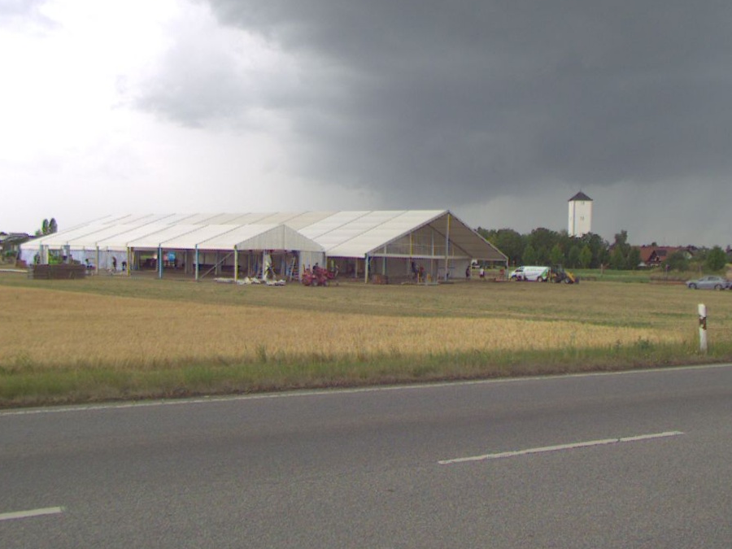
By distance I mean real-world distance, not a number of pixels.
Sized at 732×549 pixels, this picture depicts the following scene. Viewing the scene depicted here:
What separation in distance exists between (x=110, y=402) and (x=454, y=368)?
5.39 metres

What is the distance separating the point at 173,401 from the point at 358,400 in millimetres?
2101

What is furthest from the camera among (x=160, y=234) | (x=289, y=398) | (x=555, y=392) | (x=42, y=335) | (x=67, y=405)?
(x=160, y=234)

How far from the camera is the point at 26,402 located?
8.65 metres

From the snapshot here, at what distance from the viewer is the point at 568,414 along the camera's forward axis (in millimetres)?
8631

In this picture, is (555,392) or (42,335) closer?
(555,392)

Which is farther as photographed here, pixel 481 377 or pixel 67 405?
pixel 481 377

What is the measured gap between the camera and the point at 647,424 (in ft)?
26.3

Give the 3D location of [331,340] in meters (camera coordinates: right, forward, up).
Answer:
(-0.74, 16.59, -1.32)

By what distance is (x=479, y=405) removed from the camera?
9.02m

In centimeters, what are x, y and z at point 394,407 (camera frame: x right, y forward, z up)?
(31, 877, -140)

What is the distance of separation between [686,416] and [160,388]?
591cm

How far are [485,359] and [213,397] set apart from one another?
4997mm

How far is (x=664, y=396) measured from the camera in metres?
9.96

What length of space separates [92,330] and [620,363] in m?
10.2

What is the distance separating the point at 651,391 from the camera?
10.4 meters

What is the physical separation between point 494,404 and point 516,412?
0.46 metres

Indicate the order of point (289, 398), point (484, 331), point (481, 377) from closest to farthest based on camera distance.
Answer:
point (289, 398)
point (481, 377)
point (484, 331)

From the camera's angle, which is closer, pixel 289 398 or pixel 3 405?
pixel 3 405

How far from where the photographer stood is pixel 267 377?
34.2ft

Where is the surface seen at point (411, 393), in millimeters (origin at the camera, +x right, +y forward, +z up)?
(549, 9812, -1394)

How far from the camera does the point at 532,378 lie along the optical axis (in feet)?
37.6

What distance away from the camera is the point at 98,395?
906cm
